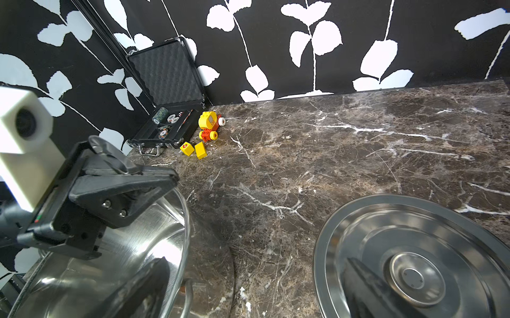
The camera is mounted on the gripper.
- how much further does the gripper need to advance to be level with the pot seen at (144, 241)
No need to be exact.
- About 17 centimetres.
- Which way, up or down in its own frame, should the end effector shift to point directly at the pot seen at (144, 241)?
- Down.
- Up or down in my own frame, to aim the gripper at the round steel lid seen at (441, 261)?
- Down.
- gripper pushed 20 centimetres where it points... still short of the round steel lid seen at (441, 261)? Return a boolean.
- False
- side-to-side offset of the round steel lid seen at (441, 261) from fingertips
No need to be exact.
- Right: 26 centimetres.
